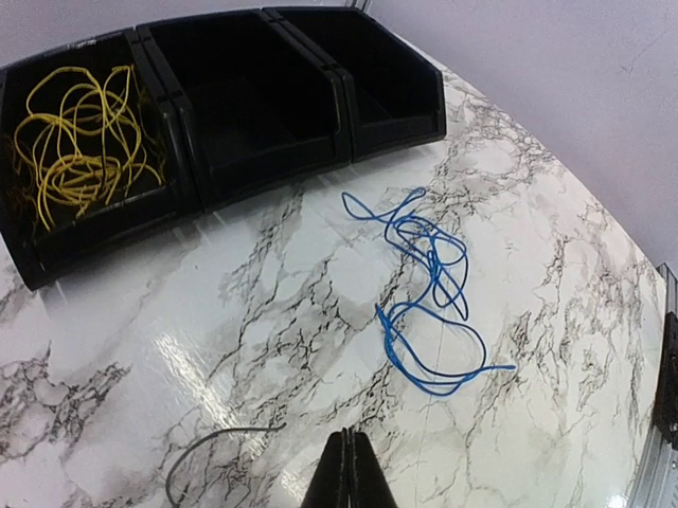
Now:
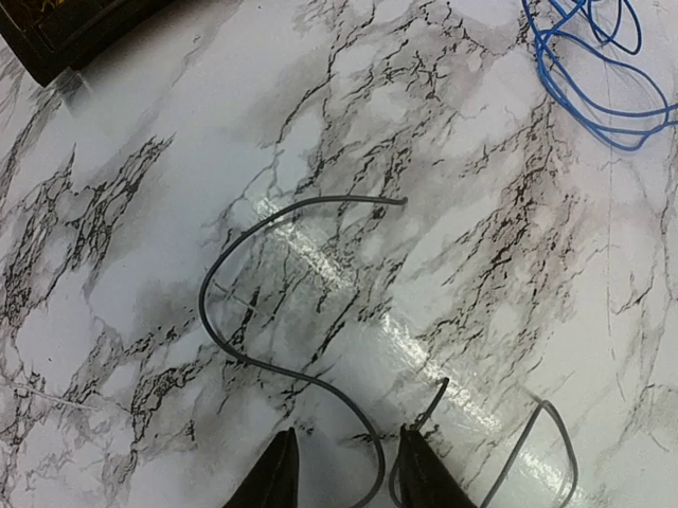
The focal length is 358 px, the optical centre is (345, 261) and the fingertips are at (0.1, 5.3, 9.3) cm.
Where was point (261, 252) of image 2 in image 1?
[190, 461]
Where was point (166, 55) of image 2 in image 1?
[125, 288]
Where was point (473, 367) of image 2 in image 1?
out of view
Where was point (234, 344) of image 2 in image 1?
out of view
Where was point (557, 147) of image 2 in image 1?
[388, 400]
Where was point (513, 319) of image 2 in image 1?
out of view
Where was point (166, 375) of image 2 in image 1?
out of view
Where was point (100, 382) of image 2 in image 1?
out of view
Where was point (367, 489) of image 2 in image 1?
out of view
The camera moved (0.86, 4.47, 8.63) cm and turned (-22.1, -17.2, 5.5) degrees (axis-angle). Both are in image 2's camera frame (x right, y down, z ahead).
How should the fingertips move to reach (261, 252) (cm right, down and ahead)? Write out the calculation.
Same point in image 1: (190, 461)
Lens distortion: too large to triangulate
Depth by eye: about 12.0 cm
Right of the camera = (x - centre x) * depth / focal length = (261 - 345) * 12.0 / 358 = -2.8 cm
Down from the camera = (y - centre y) * depth / focal length = (252 - 261) * 12.0 / 358 = -0.3 cm
From the fingertips = (right, down, depth) - fingertips = (-2.8, -0.3, 12.0) - (0.1, 5.3, 9.3) = (-2.9, -5.6, 2.7) cm
Between the fingers? no
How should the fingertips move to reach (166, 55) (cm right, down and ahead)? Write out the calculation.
Same point in image 1: (125, 288)
Lens distortion: too large to triangulate
Depth by eye: about 13.6 cm
Right of the camera: about -8.5 cm
Down from the camera: about -9.8 cm
From the fingertips = (right, down, depth) - fingertips = (-8.5, -9.8, 13.6) - (0.1, 5.3, 9.3) = (-8.6, -15.1, 4.3) cm
Between the fingers? no
